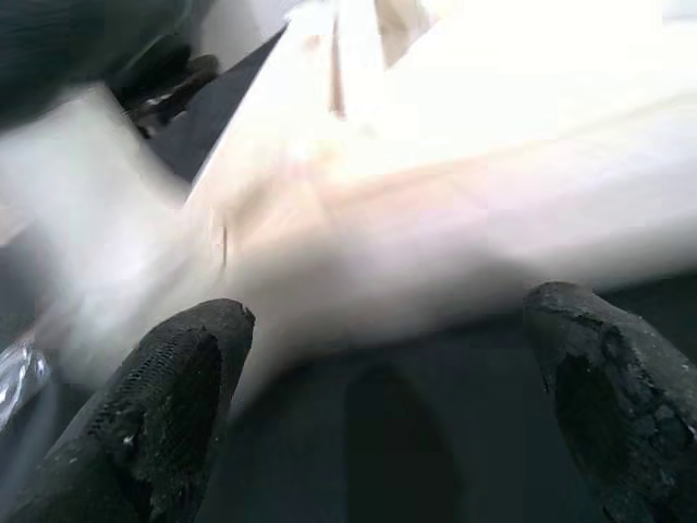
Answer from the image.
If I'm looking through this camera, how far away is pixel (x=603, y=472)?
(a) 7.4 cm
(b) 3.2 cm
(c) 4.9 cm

(a)

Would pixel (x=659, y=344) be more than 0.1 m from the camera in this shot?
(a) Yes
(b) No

(b)

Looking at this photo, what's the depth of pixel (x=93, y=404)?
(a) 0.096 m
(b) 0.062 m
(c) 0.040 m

(b)

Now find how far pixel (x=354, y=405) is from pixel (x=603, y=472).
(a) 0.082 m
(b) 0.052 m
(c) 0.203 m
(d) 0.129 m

(a)

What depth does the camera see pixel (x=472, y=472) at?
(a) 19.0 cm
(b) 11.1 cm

(b)

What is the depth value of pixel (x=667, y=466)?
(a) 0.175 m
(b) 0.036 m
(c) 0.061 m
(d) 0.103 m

(c)

